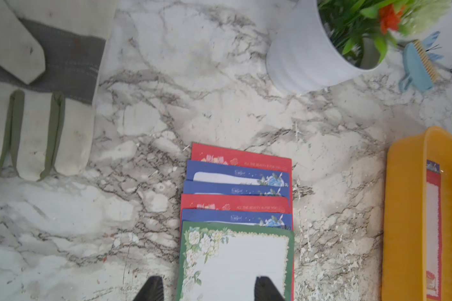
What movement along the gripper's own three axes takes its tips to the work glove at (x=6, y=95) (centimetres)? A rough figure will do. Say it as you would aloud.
twenty centimetres to the left / five centimetres up / fifteen centimetres forward
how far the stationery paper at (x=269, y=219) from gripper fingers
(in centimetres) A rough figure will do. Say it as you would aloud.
twenty-three centimetres
